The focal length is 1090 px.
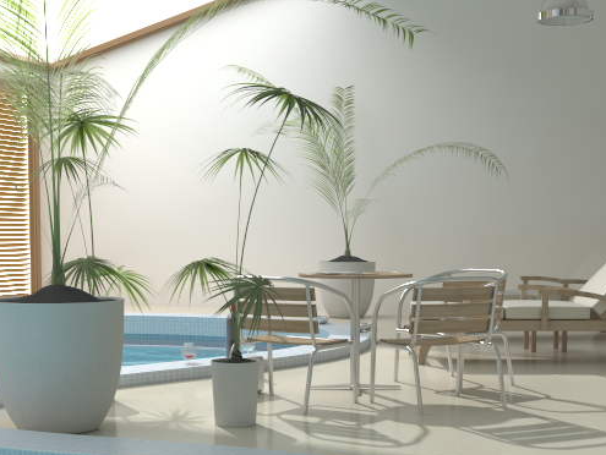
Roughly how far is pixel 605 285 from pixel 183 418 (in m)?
3.87

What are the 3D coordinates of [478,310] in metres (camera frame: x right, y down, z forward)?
(0.97, 0.46, 6.02)

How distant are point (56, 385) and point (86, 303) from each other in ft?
1.34

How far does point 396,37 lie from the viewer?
13.3 metres

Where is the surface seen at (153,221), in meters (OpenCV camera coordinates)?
(-2.00, -0.07, 14.50)

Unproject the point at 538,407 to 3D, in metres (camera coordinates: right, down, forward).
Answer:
(1.30, 1.00, 6.00)

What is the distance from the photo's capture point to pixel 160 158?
14.5m

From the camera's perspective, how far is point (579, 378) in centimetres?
723

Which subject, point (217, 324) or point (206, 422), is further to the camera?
point (217, 324)

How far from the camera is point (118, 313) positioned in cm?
521

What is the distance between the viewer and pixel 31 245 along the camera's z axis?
49.4 feet

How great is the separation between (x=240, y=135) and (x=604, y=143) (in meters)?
4.49

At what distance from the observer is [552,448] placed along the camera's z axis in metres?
4.86

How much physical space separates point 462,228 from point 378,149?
4.62 feet

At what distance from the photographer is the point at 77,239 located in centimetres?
1494

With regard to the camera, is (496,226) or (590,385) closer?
(590,385)

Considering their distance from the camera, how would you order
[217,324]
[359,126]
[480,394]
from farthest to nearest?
1. [359,126]
2. [217,324]
3. [480,394]

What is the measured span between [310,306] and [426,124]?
763 centimetres

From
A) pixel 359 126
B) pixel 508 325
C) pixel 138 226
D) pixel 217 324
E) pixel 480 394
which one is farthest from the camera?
pixel 138 226

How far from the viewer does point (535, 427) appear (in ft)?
17.7

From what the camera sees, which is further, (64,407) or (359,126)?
(359,126)

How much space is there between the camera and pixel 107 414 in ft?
17.4

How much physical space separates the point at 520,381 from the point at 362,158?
6.64m
